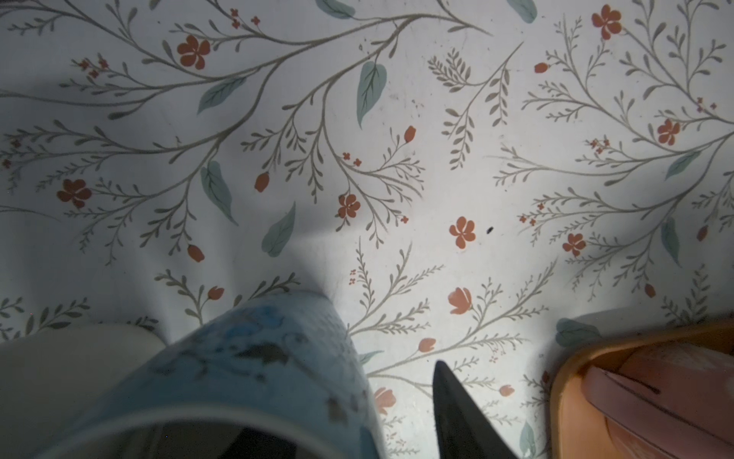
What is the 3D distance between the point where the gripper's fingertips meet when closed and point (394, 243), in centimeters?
7.5

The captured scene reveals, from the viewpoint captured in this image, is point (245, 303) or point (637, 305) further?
point (637, 305)

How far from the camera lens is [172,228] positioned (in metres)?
0.140

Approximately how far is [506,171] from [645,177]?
95 mm

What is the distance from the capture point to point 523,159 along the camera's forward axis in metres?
0.156

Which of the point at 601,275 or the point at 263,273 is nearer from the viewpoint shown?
the point at 263,273

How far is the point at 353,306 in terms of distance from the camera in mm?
153

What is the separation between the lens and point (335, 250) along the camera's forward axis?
0.491 ft

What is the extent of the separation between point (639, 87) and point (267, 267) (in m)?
0.249

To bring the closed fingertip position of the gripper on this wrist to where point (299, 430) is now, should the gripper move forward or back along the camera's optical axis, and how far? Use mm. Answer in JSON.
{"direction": "back", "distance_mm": 47}

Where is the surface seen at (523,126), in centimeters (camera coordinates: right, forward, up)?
(9.4, 15.5, 5.8)

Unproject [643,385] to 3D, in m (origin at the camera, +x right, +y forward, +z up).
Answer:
(0.162, 0.150, -0.085)

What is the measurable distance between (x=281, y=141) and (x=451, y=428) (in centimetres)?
14.0

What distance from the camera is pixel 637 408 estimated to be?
0.397 ft

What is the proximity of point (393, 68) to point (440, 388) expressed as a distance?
0.482 feet

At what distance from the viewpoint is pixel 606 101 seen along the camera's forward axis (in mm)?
159

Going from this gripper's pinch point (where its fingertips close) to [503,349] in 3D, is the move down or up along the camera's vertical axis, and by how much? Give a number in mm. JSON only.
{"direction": "down", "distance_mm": 20}

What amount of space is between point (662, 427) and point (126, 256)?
271 mm

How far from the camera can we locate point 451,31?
5.78 inches

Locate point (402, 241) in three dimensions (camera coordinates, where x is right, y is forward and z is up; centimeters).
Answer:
(2.1, 15.3, -0.7)

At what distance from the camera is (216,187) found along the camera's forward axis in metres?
0.141

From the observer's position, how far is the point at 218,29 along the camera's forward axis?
0.135m

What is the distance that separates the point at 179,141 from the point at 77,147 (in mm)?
50

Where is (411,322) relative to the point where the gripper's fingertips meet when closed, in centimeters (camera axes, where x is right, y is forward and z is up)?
(2.7, 6.3, -0.2)
